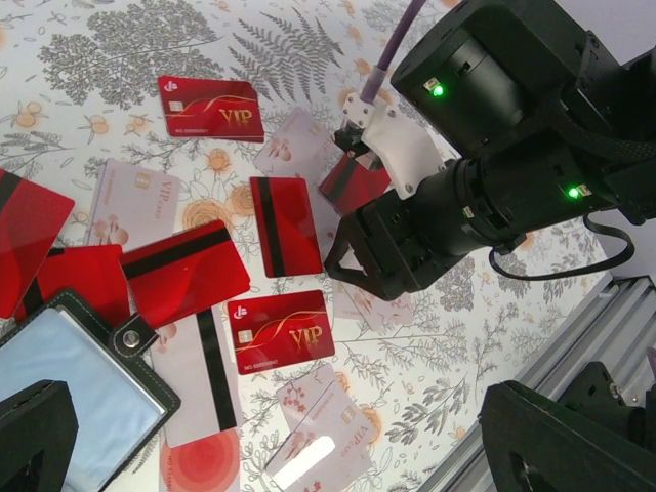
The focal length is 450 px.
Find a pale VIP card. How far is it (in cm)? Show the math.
Position in the image: (132, 215)
Endpoints: (93, 200), (174, 216)
Size in the image = √((174 - 93)² + (216 - 200)²) = 83 px
Real size ≈ 5.6 cm
Depth = focal length · real size / size in the image = 450 · 5.6 / 83 = 30.4 cm
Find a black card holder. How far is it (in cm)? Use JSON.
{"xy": [126, 351], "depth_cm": 25.5}
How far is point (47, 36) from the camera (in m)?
0.32
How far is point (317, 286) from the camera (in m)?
0.37
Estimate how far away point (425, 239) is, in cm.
29.1
